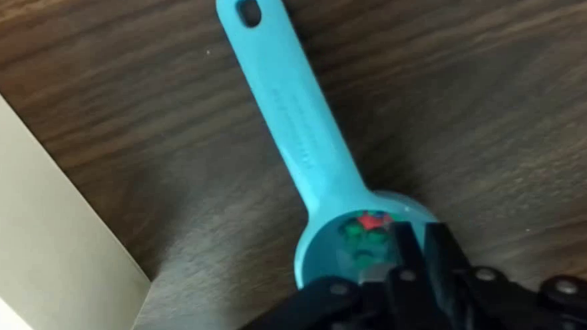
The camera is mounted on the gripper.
[request] What's the depth to pixel (43, 243)? Tell me briefly.
[reply] 178 mm or so.
[request] Please tell me the depth of pixel (572, 157) as seen from the camera. Tell me briefly.
[reply] The depth is 189 mm.
[request] Give the depth of pixel (150, 32) relative to the camera. Tell me briefly.
[reply] Roughly 178 mm from the viewpoint.
[request] Which is at less depth: pixel (540, 305) or pixel (272, 194)? Tell me briefly.
[reply] It looks like pixel (540, 305) is nearer.
[request] How far is pixel (360, 106) from me, looking through this camera? Tell me briefly.
[reply] The depth is 185 mm.
[request] Estimate the true distance between pixel (572, 157) and pixel (43, 243). Tell me briefly.
[reply] Somewhere around 203 mm.
[request] Checking: how far is pixel (286, 126) from my camera right now? Tell me briefly.
[reply] About 166 mm from the camera.
